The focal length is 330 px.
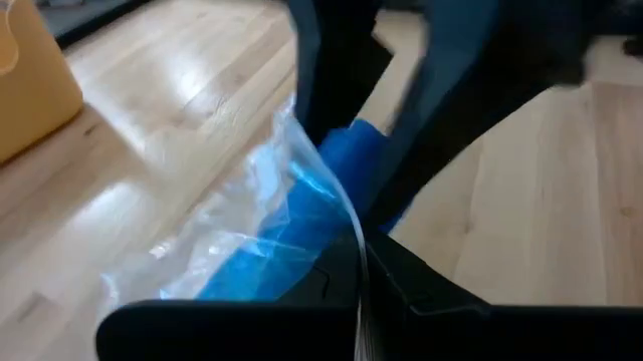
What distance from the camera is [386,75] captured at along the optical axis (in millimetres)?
370

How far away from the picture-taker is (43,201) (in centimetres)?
28.2

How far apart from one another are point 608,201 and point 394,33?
0.311 meters

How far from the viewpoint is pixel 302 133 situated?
125 mm

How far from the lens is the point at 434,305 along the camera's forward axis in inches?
2.23

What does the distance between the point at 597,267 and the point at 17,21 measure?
19.54 inches

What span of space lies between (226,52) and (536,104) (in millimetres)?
370

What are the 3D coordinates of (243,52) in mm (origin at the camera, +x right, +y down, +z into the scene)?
(-106, -173, 428)

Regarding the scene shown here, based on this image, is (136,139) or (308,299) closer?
(308,299)

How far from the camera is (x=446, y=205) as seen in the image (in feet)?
0.821

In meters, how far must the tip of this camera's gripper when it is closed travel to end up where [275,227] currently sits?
0.027

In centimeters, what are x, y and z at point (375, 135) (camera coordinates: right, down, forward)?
(1.8, -1.6, 11.3)

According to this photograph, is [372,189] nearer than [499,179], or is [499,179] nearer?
[372,189]

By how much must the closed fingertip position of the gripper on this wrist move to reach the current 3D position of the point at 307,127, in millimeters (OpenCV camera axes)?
(-16, -40, 16)

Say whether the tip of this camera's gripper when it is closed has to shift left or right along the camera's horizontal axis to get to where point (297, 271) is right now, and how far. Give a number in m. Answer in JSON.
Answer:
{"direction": "left", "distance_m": 0.018}

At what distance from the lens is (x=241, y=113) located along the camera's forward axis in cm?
34.2

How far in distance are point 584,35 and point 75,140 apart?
409 millimetres

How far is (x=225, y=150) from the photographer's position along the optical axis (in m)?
0.306

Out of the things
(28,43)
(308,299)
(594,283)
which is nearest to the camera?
(308,299)

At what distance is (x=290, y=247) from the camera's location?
4.25 inches

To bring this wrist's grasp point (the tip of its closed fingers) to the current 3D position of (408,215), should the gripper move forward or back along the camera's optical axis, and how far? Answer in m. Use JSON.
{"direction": "forward", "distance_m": 0.137}

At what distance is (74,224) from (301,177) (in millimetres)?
247

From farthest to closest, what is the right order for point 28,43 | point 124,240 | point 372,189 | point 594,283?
point 28,43 → point 124,240 → point 594,283 → point 372,189

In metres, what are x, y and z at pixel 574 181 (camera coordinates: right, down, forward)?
(0.199, -0.002, 0.256)

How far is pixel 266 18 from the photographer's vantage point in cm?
49.5

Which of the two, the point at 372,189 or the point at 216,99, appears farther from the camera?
the point at 216,99

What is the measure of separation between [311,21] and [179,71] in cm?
34.9
